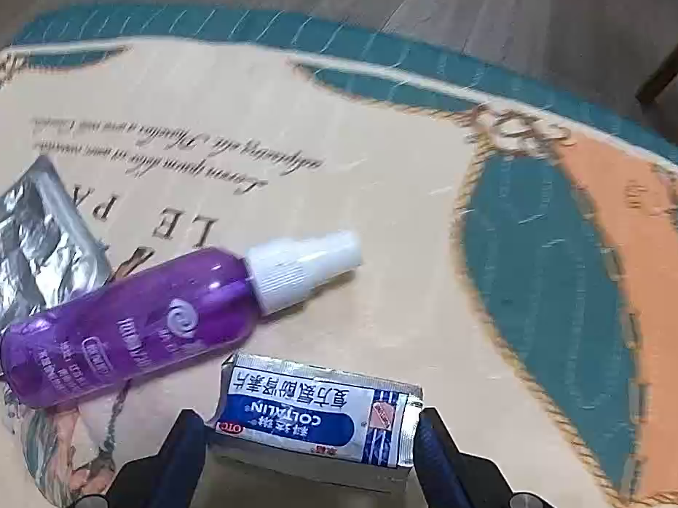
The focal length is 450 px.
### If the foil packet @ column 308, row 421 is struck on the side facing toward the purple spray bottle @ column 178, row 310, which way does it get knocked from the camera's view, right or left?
right

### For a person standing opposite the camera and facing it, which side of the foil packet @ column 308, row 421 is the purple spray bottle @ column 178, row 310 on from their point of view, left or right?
right

